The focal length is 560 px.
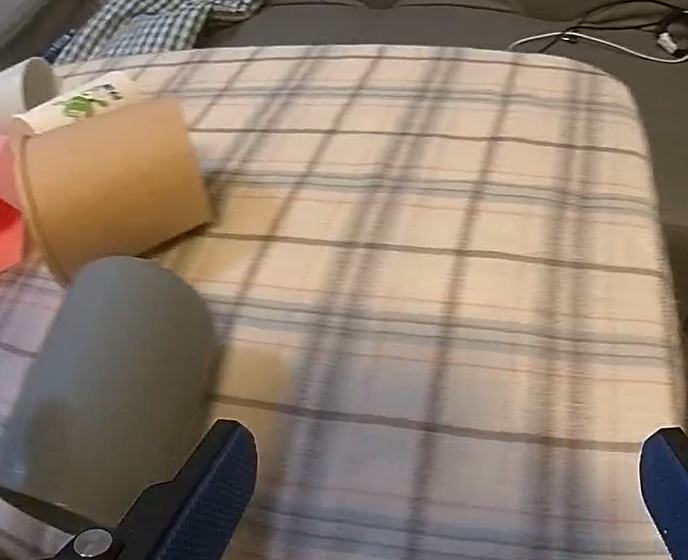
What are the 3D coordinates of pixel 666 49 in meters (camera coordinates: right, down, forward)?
(0.481, -0.361, 0.702)

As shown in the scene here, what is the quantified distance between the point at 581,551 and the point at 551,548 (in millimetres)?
11

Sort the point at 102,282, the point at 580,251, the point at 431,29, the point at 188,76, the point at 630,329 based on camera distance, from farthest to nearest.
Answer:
the point at 431,29 > the point at 188,76 > the point at 580,251 > the point at 630,329 > the point at 102,282

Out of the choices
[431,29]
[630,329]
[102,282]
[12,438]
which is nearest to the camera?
[12,438]

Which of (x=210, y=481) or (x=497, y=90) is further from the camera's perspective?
(x=497, y=90)

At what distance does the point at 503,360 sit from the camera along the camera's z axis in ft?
0.747

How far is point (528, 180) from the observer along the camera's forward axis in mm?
294

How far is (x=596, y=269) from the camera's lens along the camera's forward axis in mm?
249

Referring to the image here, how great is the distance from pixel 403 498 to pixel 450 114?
23.9cm

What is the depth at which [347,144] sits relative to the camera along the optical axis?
0.336 metres

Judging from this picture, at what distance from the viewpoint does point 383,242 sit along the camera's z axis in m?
0.280

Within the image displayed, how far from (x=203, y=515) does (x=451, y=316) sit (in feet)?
0.577

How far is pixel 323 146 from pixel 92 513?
9.85 inches

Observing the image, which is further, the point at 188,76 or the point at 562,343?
the point at 188,76

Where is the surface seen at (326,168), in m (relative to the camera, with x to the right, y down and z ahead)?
(-0.011, -0.065, 0.323)

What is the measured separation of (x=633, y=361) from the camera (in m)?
0.215

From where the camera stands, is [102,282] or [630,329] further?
[630,329]

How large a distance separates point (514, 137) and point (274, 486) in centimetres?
23.7

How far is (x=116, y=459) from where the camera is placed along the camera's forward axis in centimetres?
16.3

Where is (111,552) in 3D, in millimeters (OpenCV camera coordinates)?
(-37, 40, 73)

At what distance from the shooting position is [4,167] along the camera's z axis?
31.5 cm

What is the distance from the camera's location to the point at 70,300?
200 mm

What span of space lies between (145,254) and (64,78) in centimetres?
29.9
